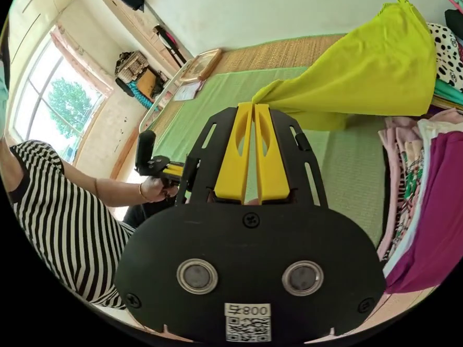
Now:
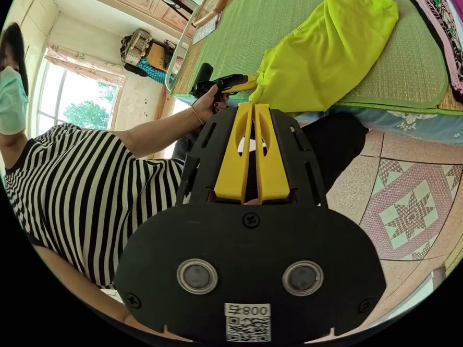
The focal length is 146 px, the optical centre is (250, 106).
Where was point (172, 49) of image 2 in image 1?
[163, 81]
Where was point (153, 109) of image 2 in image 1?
[131, 128]
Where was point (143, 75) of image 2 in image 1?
[130, 94]
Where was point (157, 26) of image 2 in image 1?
[154, 56]
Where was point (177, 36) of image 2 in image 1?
[170, 72]
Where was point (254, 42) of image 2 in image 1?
hidden
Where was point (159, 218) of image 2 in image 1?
on the gripper
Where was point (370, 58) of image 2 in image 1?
hidden
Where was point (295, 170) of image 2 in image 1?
on the gripper
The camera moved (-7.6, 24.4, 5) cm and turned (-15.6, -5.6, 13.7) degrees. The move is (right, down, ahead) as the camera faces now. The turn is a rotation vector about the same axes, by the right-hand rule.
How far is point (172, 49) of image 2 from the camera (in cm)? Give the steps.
Same point in image 1: (163, 81)
Lens distortion: too large to triangulate
Depth by eye ≈ 186.6 cm
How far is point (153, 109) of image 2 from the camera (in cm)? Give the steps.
Same point in image 1: (131, 128)
Lens distortion: too large to triangulate
Depth by eye ≈ 239.1 cm
